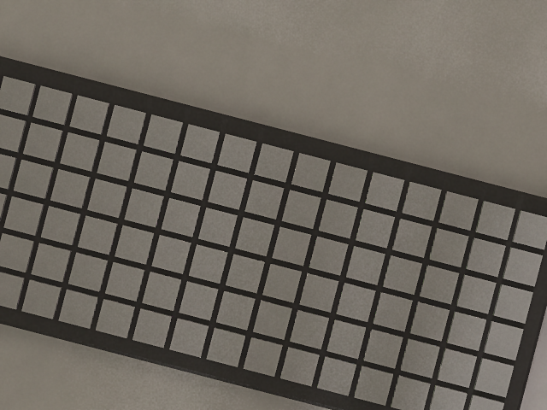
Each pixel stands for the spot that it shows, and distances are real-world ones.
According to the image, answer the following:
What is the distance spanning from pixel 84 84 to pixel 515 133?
220mm

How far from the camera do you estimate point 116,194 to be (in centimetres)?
58.1

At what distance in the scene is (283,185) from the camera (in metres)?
0.584

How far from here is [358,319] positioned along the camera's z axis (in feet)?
1.907

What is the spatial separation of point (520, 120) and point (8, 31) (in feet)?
0.874

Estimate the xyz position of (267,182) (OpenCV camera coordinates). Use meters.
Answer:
(-0.003, -0.011, 0.584)

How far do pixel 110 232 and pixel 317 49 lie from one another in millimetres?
141

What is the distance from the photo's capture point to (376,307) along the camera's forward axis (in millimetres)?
584

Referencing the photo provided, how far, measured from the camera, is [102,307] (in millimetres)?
581

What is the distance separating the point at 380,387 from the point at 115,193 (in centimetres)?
16.3

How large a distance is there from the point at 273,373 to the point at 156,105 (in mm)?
146

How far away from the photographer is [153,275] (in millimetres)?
581

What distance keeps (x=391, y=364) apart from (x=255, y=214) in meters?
0.101

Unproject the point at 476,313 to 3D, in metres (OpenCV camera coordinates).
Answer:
(0.101, 0.054, 0.584)

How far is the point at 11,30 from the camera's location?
59.8 centimetres

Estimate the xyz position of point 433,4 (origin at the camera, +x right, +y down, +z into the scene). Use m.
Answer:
(0.082, -0.103, 0.598)

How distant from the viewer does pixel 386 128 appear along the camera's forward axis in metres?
0.598

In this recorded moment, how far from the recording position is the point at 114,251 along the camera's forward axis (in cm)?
58.4
